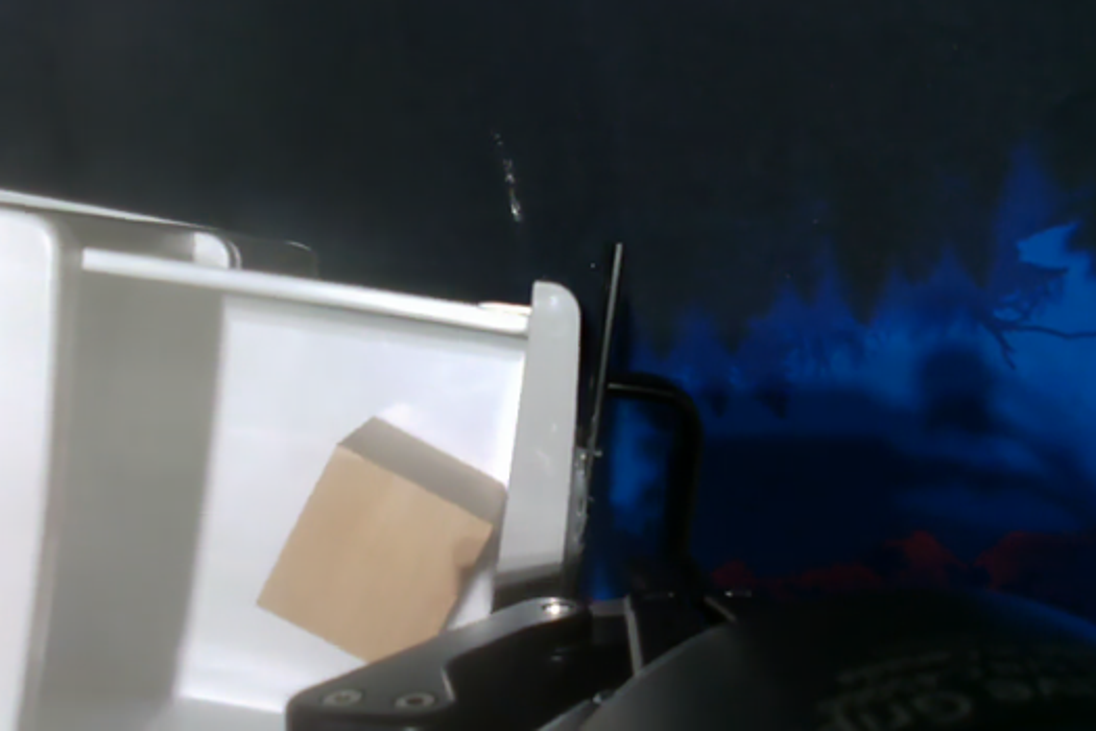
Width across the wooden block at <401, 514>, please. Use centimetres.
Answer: 4.8 cm.
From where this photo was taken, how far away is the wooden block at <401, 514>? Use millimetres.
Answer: 253 mm.
